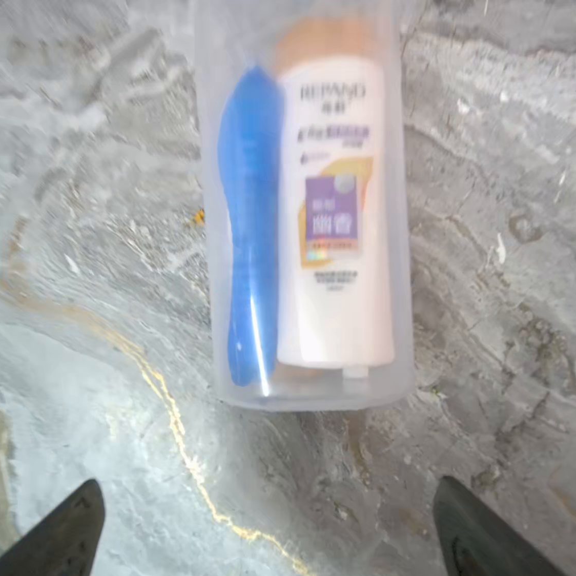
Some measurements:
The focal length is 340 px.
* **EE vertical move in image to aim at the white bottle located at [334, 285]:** up
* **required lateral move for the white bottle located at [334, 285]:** right
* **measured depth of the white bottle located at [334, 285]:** 0.113 m
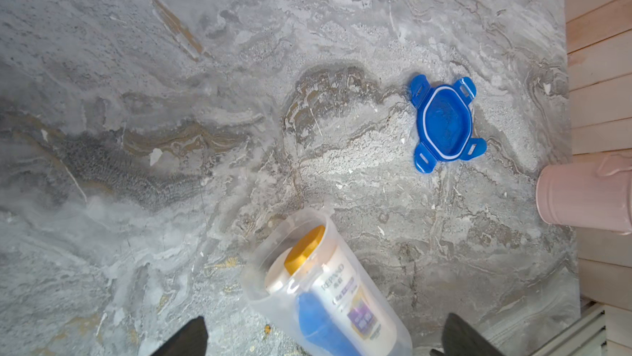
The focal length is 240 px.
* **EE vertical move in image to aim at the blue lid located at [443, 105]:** up
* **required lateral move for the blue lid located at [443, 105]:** right
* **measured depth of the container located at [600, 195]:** 0.304 m
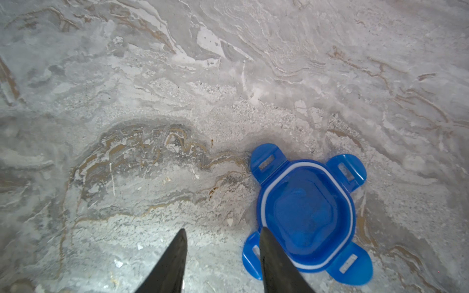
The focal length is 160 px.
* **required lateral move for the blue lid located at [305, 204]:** right
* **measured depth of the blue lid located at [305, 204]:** 0.149 m
